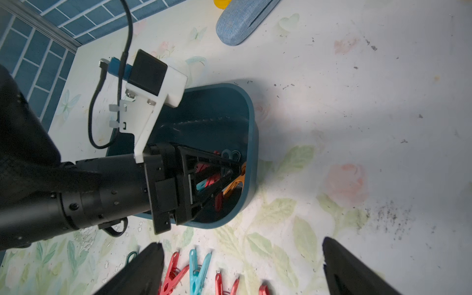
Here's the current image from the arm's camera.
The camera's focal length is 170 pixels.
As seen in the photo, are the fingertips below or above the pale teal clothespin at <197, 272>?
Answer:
above
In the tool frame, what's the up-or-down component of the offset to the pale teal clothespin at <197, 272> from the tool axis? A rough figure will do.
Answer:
154 mm down
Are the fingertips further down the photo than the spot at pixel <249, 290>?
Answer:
no
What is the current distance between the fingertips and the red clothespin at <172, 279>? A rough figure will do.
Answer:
209 mm
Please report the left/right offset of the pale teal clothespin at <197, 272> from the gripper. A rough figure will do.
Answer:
58 mm to the left
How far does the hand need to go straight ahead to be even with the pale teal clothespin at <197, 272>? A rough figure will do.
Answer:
74 mm
